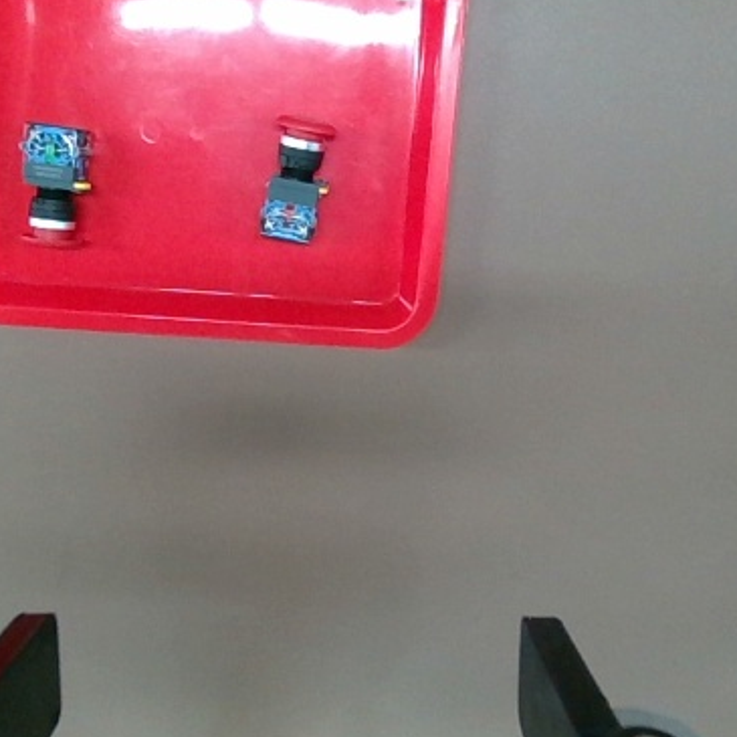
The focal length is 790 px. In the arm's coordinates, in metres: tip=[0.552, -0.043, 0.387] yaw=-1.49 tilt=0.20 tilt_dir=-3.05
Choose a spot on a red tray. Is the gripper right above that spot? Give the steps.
Red tray: at (162, 27)
Going straight down, the gripper lands at: (323, 267)
Error right in the picture ~ -0.099 m
Error up in the picture ~ 0.158 m
Picture right, in the arm's axes = (cos(yaw), sin(yaw)) = (cos(-1.49), sin(-1.49)) = (0.081, -0.997)
Picture up, in the arm's axes = (-sin(yaw), cos(yaw)) = (0.997, 0.081)
Move = error right * picture right + error up * picture up = -0.099 * (0.081, -0.997) + 0.158 * (0.997, 0.081) = (0.150, 0.112) m
Goal = tip + move = (0.552, -0.043) + (0.150, 0.112) = (0.702, 0.069) m
Distance to move = sqrt(0.150**2 + 0.112**2) = 0.187 m
Lined up (within 0.02 m)? 0.187 >= 0.02, so no
